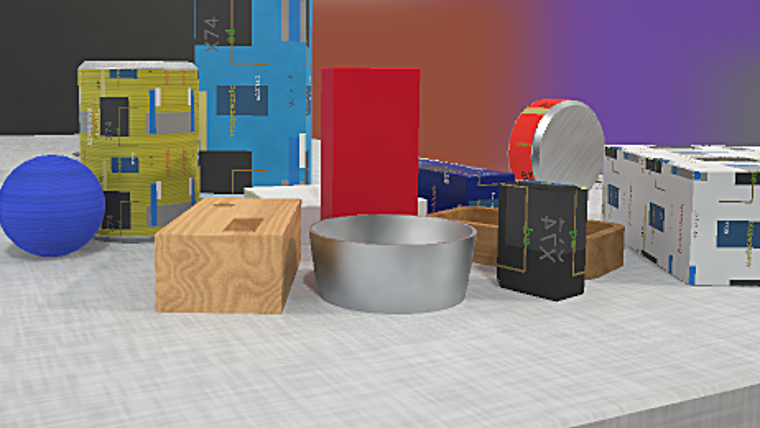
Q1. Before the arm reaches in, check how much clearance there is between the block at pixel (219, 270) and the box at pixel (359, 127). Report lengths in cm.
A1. 1.6 centimetres

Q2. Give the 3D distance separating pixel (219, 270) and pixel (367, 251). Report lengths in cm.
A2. 6.4 centimetres

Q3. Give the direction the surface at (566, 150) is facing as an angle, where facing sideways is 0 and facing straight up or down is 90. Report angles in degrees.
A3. 0°

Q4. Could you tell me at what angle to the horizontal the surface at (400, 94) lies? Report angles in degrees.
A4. 90°

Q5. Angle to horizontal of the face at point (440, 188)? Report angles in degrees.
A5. 90°

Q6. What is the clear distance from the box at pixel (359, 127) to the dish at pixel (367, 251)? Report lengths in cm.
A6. 2.7 centimetres

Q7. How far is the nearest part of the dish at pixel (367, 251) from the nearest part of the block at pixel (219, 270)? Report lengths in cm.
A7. 0.9 centimetres

